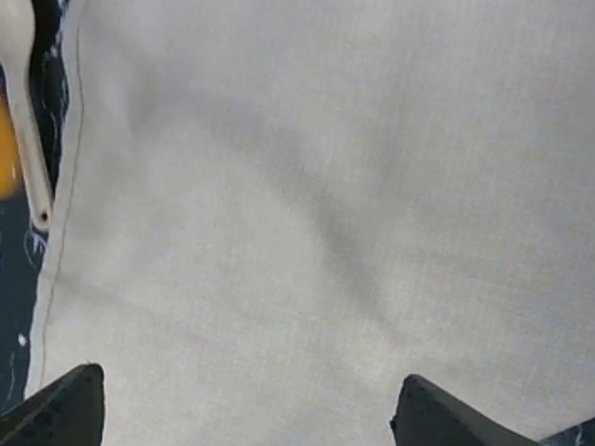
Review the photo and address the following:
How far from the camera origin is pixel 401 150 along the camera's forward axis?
278 mm

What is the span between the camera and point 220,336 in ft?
1.019

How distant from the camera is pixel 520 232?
261 mm

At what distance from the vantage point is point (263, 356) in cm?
30.2

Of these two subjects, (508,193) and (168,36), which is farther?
(168,36)

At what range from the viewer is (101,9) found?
1.106 feet

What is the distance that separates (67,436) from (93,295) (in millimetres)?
233

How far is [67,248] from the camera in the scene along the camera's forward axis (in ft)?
1.139

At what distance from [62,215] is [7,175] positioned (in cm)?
14.2

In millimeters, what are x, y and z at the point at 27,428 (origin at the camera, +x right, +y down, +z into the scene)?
(-44, 33, 100)

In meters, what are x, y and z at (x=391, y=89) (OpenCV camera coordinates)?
(0.038, -0.054, 0.279)

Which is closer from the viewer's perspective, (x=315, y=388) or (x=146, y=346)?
(x=315, y=388)

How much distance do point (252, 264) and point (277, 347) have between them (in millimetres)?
40

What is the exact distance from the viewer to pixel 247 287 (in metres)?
0.305

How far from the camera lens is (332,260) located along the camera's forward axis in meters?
0.289

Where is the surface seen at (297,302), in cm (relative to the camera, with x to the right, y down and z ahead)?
(0.0, 3.6, 29.6)

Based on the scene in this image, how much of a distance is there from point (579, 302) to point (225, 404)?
0.532 feet

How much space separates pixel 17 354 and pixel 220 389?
137 mm

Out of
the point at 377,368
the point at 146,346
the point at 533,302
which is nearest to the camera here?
the point at 533,302

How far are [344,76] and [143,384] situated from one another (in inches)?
7.08

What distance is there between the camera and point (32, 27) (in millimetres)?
354

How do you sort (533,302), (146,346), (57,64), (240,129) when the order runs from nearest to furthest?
(533,302) < (240,129) < (146,346) < (57,64)

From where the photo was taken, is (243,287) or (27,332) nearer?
(243,287)
